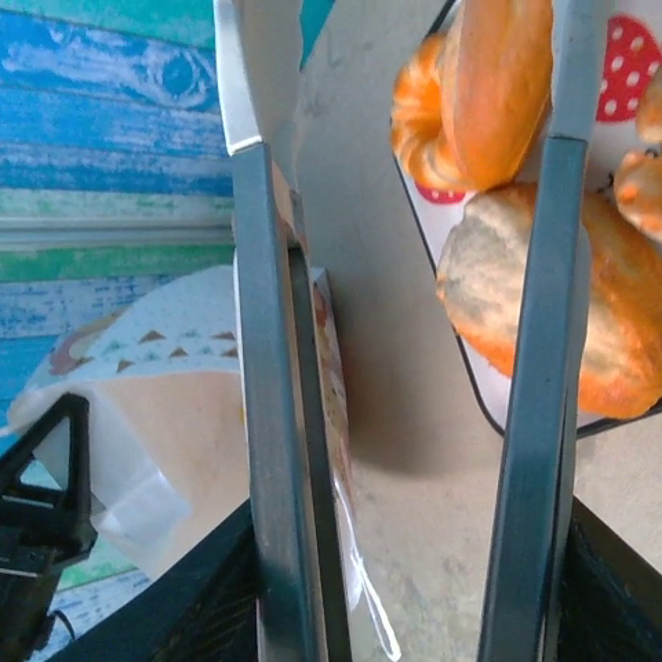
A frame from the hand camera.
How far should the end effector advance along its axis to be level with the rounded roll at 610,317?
12.3 centimeters
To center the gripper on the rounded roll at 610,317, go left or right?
right
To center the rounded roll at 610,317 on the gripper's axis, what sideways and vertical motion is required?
7.9 centimeters right / 2.3 centimeters down
